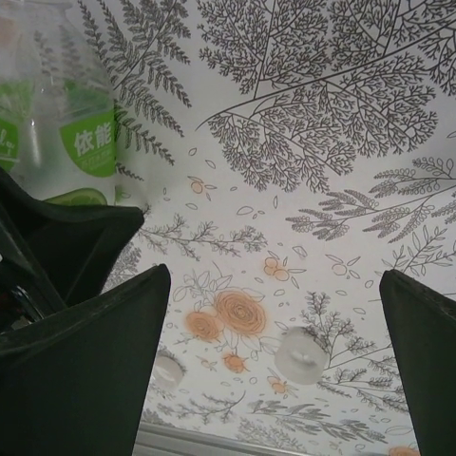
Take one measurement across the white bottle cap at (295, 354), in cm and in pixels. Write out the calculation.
True size ≈ 3.7 cm
Edge pixels: (282, 341), (319, 378)
Size in pixels = √((319 − 282)² + (378 − 341)²) = 52 px
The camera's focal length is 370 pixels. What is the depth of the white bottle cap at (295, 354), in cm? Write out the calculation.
Depth = focal length × true size ÷ size in pixels = 370 × 3.7 ÷ 52 = 26.3 cm
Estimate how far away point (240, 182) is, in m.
0.20
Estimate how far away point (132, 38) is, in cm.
18.8
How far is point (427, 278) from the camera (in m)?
0.19
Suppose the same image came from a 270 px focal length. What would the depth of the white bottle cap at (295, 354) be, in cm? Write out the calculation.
Depth = focal length × true size ÷ size in pixels = 270 × 3.7 ÷ 52 = 19.2 cm
